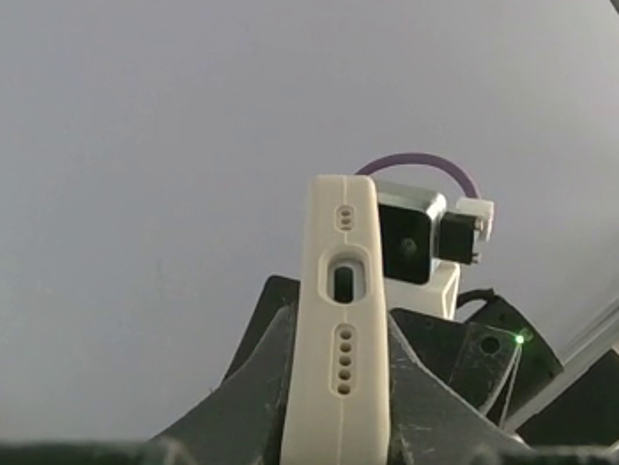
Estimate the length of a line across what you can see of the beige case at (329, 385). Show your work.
Real size: about 1.3 cm
Endpoints: (290, 384), (388, 388)
Size in pixels = sqrt((388 - 290)^2 + (388 - 384)^2) = 98 px
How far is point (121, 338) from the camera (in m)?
0.846
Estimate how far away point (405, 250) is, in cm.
33.7
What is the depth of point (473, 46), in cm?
84.5
